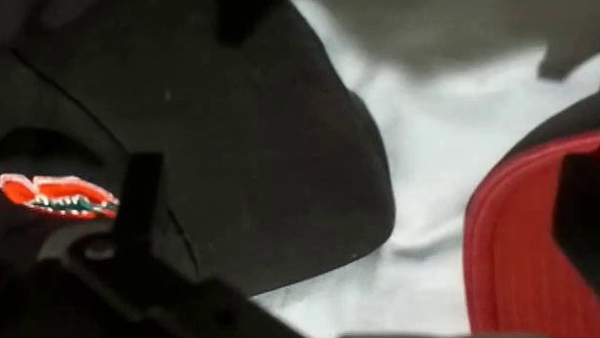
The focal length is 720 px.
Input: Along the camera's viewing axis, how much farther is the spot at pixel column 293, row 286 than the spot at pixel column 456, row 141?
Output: Roughly 55 millimetres.
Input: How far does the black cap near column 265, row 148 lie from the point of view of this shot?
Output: Somewhere near 234 millimetres.
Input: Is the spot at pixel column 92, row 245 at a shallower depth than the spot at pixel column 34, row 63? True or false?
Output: true
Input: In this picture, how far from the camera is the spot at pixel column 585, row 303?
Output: 247 millimetres or so.
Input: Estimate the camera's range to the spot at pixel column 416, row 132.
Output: I'd estimate 237 millimetres.
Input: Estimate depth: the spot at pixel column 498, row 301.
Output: The depth is 256 millimetres.
